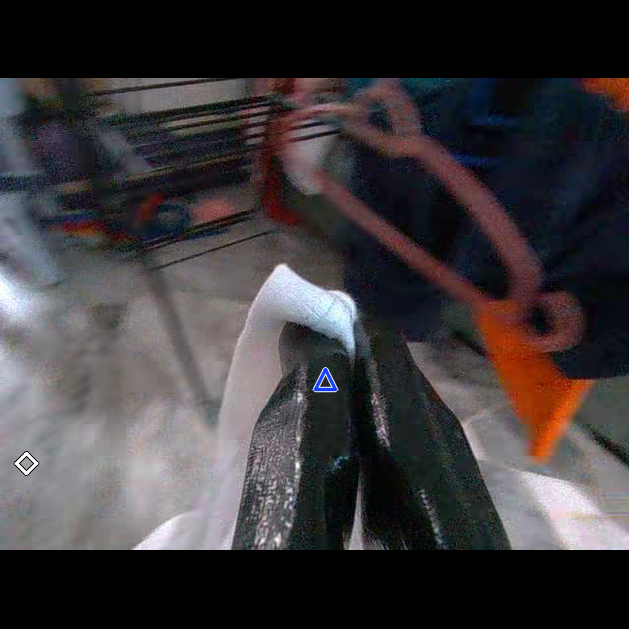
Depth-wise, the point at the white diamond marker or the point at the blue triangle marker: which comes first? point at the blue triangle marker
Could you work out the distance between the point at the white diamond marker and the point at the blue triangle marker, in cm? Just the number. 101.1
